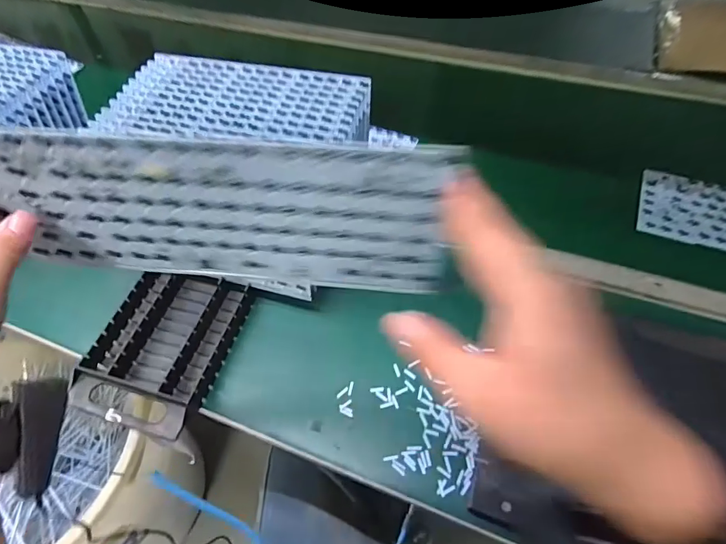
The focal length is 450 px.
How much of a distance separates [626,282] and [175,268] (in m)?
0.500

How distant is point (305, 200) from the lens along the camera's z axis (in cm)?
26.6

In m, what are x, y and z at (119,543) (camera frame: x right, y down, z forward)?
(-0.423, 0.469, 0.756)

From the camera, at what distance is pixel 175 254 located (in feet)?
1.051

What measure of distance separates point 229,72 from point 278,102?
10.2 cm

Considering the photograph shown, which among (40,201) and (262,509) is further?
(262,509)

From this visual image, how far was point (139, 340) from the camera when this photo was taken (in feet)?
1.633

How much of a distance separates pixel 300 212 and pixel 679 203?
0.583 meters

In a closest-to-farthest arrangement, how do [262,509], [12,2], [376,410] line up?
[376,410] < [262,509] < [12,2]

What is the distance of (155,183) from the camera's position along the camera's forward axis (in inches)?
10.54

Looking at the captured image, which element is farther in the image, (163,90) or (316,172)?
(163,90)

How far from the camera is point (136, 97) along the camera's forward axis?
55.8 centimetres

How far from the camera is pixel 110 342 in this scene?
50.4 centimetres

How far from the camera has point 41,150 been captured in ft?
0.837

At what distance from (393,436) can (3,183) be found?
382 mm

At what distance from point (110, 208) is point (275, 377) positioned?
26.8cm

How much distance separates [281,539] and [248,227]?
43.9cm

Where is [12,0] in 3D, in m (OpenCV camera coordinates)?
(-0.861, -0.666, 1.059)

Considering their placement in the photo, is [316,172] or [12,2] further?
[12,2]

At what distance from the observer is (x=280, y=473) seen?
633mm

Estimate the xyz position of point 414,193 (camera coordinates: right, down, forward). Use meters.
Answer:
(0.028, -0.044, 0.255)

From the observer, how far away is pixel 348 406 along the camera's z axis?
1.525 feet

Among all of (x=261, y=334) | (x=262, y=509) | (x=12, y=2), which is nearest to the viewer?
(x=261, y=334)
